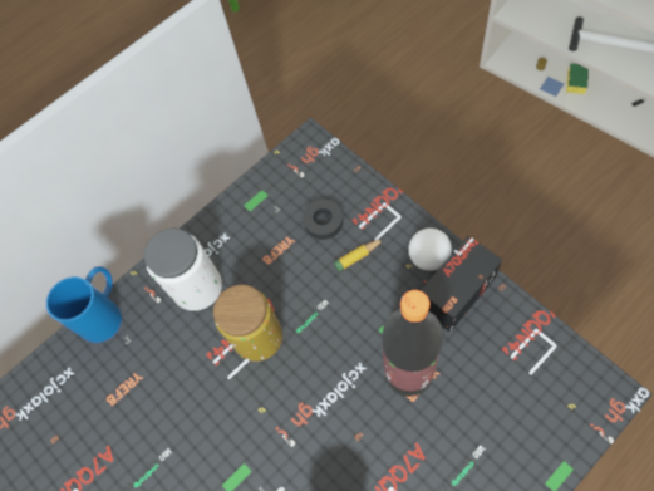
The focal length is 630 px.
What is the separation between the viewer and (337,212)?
1059 mm

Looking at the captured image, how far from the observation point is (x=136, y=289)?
105.6 centimetres

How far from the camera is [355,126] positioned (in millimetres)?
2045

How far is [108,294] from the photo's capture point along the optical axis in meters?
1.029

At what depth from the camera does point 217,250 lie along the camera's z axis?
3.518ft

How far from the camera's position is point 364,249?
102.8cm

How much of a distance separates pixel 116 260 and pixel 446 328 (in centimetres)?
80.0

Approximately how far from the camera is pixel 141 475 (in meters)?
0.926

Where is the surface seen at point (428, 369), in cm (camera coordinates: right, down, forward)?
(13.3, 16.2, 81.6)

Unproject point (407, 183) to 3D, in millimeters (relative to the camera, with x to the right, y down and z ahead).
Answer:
(247, -188, 1935)

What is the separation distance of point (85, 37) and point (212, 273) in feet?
5.546

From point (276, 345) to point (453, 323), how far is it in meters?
0.271

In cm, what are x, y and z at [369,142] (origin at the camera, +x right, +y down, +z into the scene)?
(13.6, -32.6, 201.3)

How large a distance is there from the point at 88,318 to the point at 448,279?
53.6 centimetres

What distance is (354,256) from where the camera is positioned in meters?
1.024

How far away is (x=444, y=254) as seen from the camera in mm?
972

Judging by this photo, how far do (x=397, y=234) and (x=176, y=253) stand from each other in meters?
0.362
